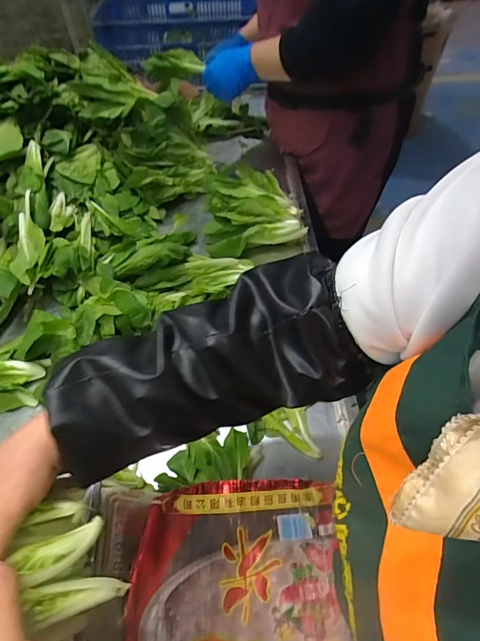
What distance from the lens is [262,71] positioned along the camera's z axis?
78.5cm

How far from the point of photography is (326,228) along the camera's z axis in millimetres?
1007

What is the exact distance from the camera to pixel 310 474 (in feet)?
1.668

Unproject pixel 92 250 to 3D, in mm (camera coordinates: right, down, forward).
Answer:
(-266, -126, 721)

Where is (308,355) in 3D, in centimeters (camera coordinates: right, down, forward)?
(5.1, 2.6, 30.0)

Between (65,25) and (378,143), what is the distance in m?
2.276

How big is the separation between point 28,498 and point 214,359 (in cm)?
17.1

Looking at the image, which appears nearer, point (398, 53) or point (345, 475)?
point (345, 475)

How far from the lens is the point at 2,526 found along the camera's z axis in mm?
288

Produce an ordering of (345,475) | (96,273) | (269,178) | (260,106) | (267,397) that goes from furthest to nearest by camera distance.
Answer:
1. (260,106)
2. (269,178)
3. (96,273)
4. (267,397)
5. (345,475)

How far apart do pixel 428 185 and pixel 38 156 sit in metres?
2.261

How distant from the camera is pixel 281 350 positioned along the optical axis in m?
0.310

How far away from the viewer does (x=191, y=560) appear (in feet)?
1.435

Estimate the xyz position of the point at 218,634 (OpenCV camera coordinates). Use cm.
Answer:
(-2.2, 31.5, 40.2)

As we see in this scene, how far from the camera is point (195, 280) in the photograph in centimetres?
70.3

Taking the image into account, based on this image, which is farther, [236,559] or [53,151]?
[53,151]

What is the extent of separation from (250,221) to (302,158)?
0.294 m

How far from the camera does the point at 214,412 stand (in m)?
0.332

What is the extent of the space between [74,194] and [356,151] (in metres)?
0.612

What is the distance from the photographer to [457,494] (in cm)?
15.2

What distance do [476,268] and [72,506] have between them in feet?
1.115

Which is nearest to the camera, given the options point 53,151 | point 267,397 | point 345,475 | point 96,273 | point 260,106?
point 345,475

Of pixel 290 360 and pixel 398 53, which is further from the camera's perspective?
pixel 398 53
